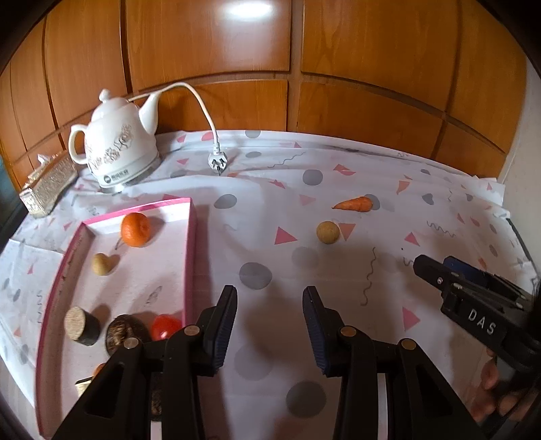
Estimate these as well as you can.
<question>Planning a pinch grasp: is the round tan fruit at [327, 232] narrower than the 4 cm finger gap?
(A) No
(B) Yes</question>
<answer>B</answer>
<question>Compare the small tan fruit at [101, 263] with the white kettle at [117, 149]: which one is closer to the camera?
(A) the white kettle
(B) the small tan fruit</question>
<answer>B</answer>
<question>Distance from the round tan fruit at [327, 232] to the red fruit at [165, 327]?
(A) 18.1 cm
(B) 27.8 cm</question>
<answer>A</answer>
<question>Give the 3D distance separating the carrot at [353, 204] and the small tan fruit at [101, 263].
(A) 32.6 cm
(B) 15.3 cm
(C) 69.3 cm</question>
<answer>A</answer>
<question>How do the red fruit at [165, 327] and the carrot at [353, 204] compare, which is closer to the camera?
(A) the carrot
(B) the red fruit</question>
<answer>B</answer>
